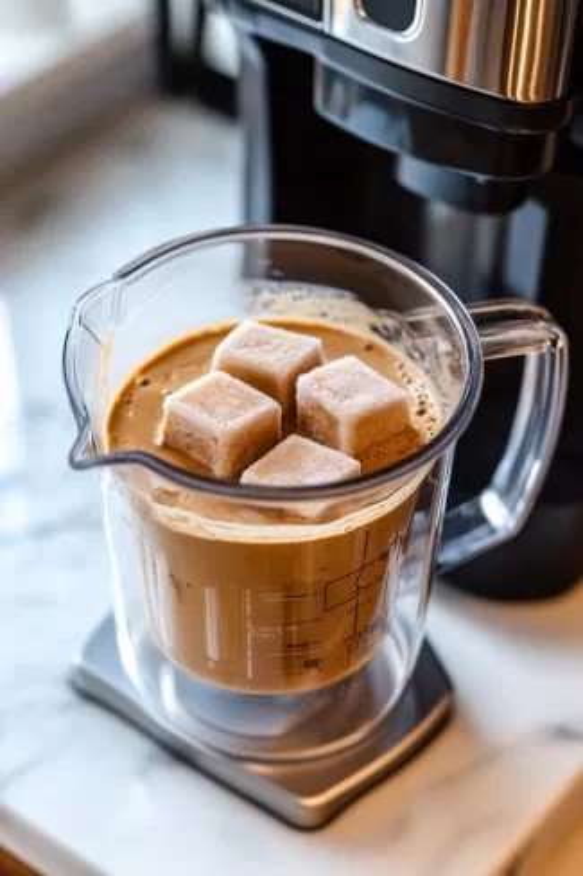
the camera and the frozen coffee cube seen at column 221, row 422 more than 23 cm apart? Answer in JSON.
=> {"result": true}
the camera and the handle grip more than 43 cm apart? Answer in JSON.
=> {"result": true}
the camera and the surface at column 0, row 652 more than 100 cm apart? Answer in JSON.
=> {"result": false}
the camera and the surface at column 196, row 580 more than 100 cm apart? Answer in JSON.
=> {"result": false}
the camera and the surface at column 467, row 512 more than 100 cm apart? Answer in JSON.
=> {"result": false}
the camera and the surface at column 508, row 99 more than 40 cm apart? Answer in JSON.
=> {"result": true}
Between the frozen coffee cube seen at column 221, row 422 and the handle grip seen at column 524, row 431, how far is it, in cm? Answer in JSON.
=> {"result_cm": 10}
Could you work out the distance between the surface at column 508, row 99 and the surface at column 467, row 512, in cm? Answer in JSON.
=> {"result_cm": 13}
